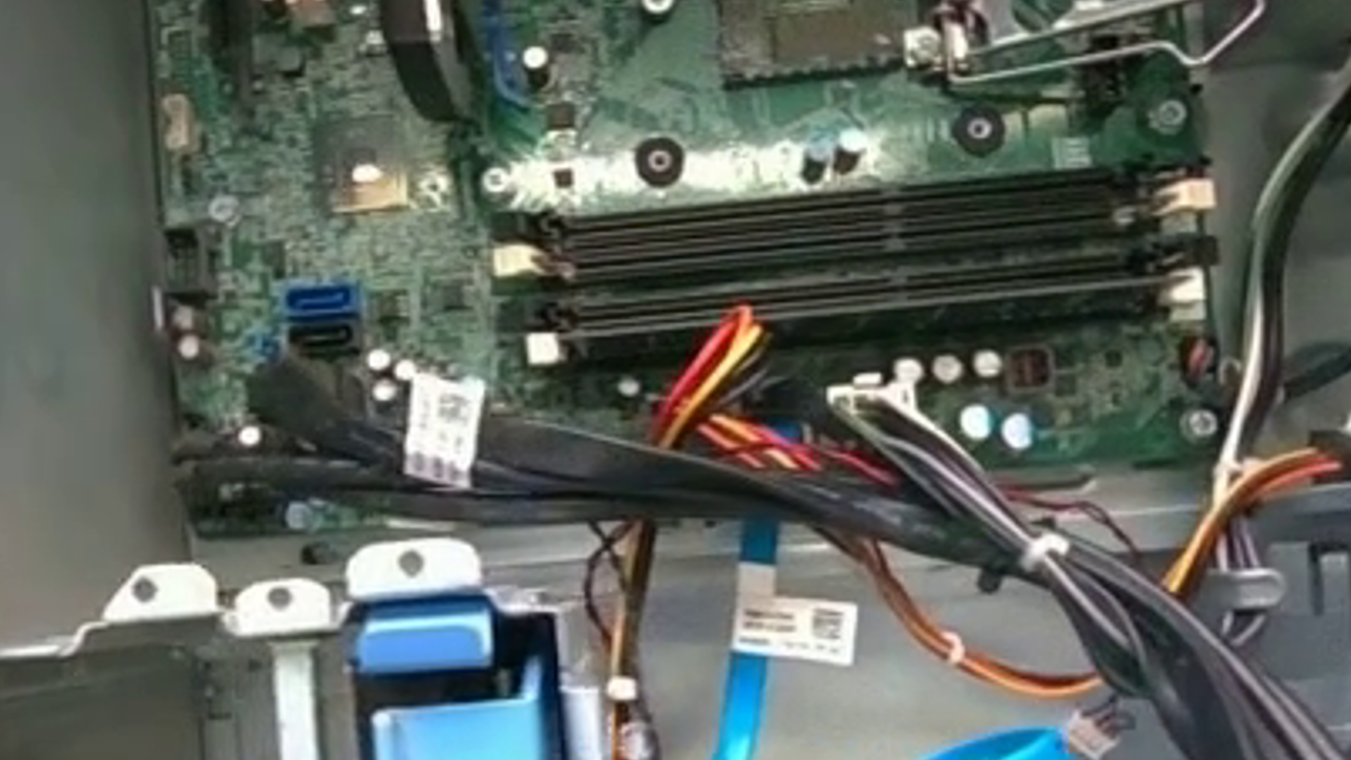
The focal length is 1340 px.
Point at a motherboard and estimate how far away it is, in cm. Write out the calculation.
Location: (569, 42)
Opposite edges: (159, 102), (1194, 102)
Span in the image = 1194 - 159 = 1035 px
True span ≈ 24.4 cm
Depth = focal length · true span / span in the image = 1340 · 24.4 / 1035 = 31.6 cm
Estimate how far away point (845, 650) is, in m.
0.268
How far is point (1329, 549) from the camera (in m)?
0.267
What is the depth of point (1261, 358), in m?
0.302
